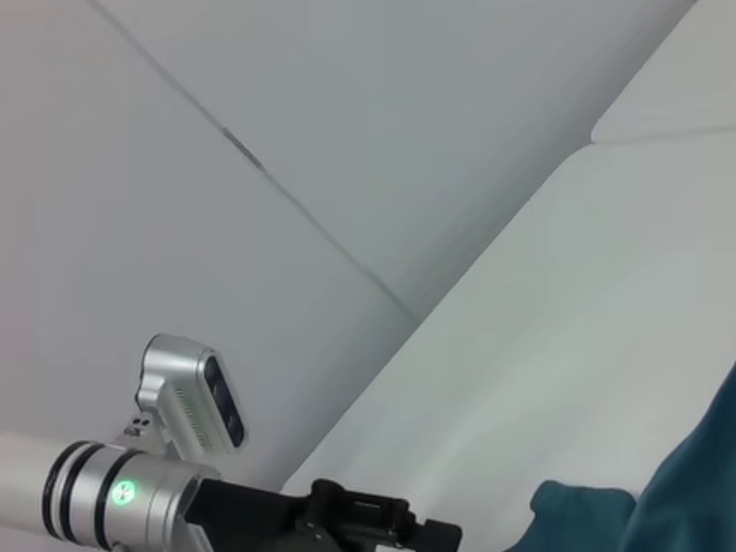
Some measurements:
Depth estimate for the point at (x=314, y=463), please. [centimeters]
83.5 cm.
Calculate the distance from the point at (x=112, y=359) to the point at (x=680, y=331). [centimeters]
46.9 cm.
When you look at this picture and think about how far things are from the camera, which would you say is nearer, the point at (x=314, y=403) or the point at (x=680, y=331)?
The point at (x=680, y=331).
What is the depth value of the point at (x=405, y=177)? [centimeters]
91.3 cm.
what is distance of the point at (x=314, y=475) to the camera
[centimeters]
81.9 cm.
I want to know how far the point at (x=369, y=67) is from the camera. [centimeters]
89.2 cm.
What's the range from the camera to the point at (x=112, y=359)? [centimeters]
85.3 cm.
